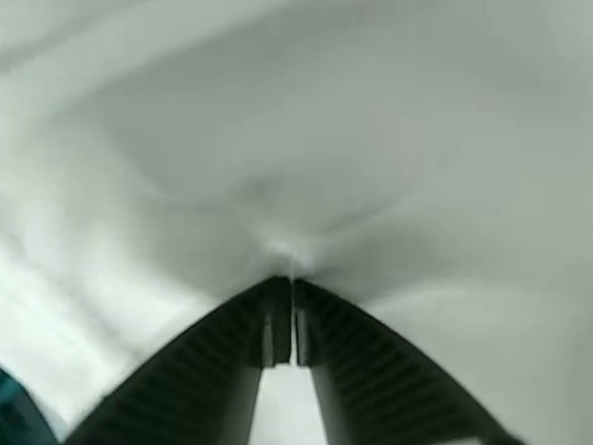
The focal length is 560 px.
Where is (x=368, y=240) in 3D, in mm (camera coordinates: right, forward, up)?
(19, 148, -5)

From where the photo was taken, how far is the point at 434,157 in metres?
0.14

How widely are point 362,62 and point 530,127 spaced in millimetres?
44

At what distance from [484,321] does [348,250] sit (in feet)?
0.14

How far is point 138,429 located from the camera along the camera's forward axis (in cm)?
10.1

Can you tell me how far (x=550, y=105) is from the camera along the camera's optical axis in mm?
131

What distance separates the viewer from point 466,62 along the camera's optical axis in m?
0.13

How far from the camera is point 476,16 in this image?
0.12 m

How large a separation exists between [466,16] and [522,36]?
0.045 feet

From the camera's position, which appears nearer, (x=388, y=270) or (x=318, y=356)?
(x=318, y=356)

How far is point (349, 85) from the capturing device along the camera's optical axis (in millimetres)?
132

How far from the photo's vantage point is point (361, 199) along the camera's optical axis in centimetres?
14.3

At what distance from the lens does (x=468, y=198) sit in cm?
14.1

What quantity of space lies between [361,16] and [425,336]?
0.286 feet

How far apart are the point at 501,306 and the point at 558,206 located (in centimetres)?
3.1

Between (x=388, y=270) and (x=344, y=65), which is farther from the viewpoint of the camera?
(x=388, y=270)

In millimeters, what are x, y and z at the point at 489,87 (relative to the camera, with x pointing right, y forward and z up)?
(46, 131, 32)

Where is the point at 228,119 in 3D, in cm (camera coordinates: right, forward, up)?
(-1.7, 13.6, 2.5)

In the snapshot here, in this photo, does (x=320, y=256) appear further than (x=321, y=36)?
Yes

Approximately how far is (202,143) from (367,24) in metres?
0.05

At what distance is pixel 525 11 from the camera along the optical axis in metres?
0.12
